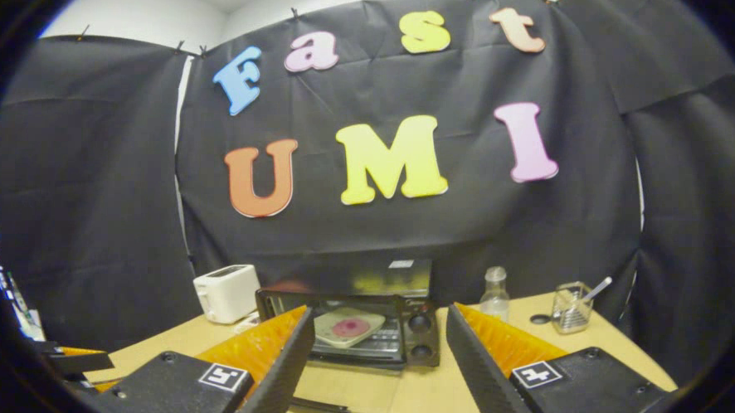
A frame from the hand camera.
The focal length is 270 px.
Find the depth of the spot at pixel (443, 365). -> I'd estimate 39.5 centimetres.
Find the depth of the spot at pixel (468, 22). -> I'd estimate 78.2 centimetres.
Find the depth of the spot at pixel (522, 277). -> I'd estimate 75.0 centimetres.
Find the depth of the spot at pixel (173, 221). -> I'd estimate 88.8 centimetres.
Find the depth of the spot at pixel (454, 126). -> I'd estimate 81.4 centimetres.
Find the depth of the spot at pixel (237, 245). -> I'd estimate 92.6 centimetres.
